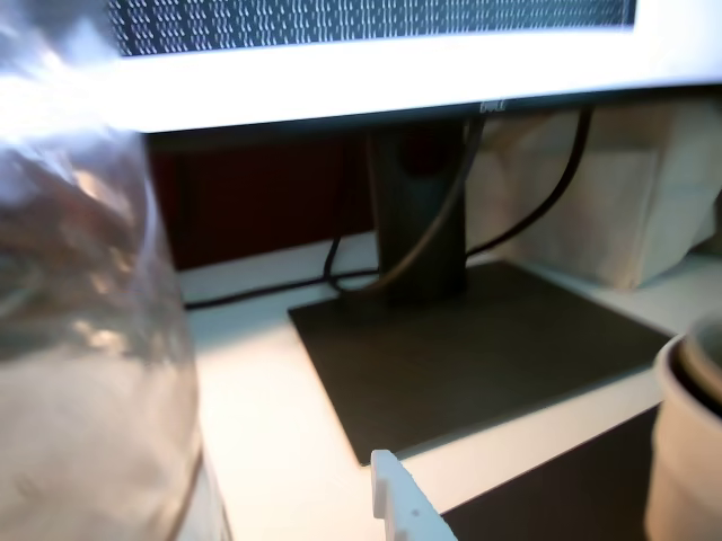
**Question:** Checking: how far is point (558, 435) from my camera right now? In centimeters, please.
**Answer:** Close to 19.5 centimeters.

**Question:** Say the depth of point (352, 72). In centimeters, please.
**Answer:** Roughly 16.6 centimeters.

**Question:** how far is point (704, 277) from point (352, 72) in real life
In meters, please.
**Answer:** It's about 0.299 meters.

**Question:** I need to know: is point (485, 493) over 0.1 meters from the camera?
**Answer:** yep

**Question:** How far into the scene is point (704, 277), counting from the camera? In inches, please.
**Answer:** Its depth is about 12.1 inches.

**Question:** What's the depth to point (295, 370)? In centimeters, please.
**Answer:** Estimated at 24.6 centimeters.

